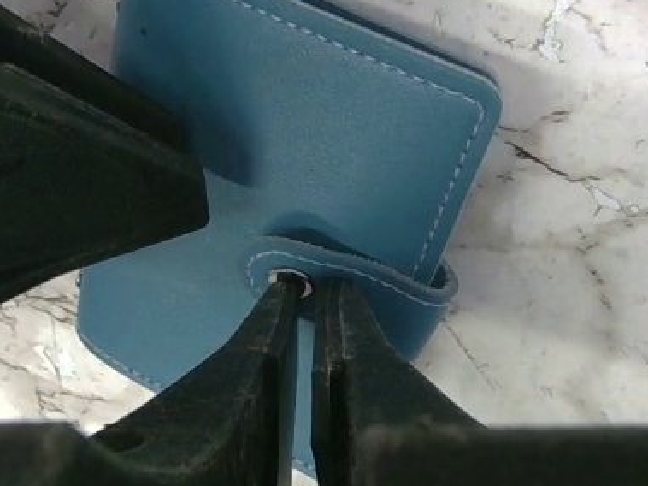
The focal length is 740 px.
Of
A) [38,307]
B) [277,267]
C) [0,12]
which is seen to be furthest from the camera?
[38,307]

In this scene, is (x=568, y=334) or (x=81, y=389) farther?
(x=81, y=389)

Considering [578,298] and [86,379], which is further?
[86,379]

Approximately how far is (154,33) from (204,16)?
0.012 metres

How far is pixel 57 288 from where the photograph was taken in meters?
0.210

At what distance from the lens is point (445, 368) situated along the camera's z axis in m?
0.173

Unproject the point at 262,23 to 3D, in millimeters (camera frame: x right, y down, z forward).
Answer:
(-11, -39, 131)

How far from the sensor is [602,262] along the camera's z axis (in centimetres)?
14.6

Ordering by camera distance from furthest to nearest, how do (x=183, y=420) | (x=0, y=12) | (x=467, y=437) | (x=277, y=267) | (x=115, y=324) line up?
(x=115, y=324) → (x=277, y=267) → (x=0, y=12) → (x=183, y=420) → (x=467, y=437)

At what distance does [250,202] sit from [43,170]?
44mm

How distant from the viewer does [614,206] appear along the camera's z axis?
0.457ft

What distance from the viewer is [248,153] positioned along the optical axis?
0.144 m

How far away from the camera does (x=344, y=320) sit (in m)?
0.118

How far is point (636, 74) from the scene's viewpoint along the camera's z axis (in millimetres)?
126

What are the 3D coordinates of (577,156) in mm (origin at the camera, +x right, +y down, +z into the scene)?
(48, -16, 137)

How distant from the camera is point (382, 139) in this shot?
132 millimetres

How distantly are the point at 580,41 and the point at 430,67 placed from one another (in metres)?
0.028

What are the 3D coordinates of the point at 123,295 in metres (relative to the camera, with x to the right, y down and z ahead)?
(-0.046, 0.012, 0.174)

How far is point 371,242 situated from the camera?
0.142 m

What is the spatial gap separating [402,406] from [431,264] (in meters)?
0.059

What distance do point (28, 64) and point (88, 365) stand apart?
11.7 cm

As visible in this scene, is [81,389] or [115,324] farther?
[81,389]

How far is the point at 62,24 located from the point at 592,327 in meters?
0.133
